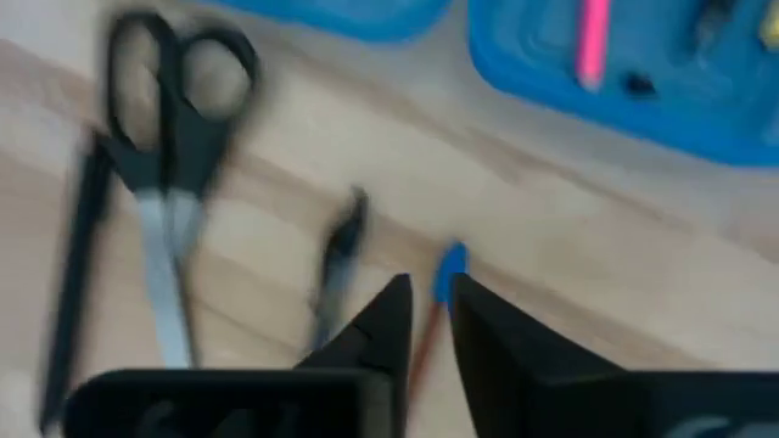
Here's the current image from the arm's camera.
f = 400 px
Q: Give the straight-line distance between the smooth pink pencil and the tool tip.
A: approx. 0.115m
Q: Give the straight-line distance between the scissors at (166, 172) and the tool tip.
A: approx. 0.116m
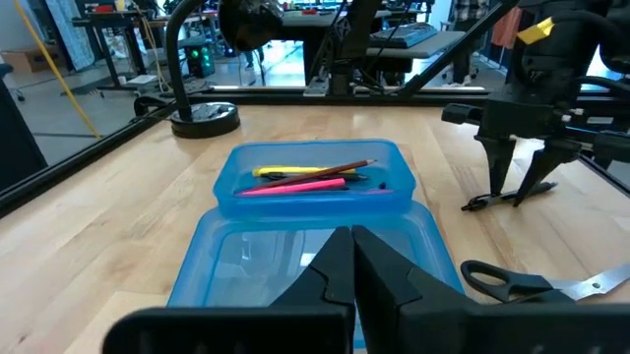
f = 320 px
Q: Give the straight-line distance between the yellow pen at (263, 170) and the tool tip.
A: approx. 0.332m
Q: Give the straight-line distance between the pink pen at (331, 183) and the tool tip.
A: approx. 0.278m
